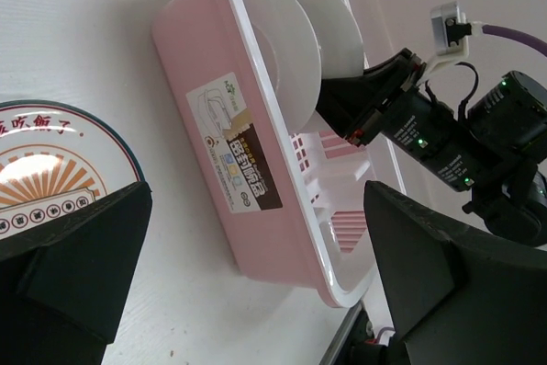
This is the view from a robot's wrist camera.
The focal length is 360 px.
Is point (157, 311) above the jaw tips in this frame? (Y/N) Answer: N
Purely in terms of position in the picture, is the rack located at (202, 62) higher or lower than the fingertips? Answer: higher
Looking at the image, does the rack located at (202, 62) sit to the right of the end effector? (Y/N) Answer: N
